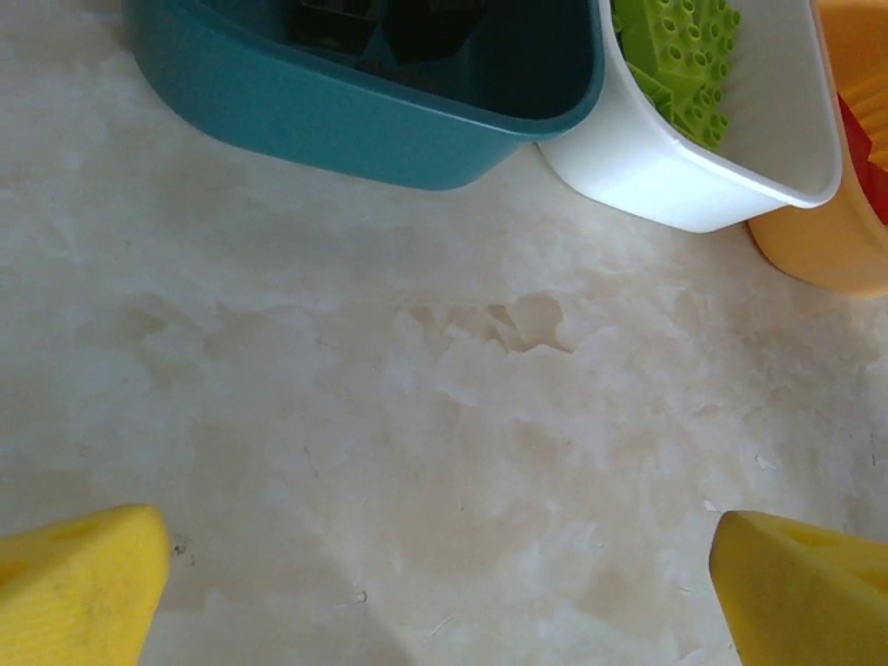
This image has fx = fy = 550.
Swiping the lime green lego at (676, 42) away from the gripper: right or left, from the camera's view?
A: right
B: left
A
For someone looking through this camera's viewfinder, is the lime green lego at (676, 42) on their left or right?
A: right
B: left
A
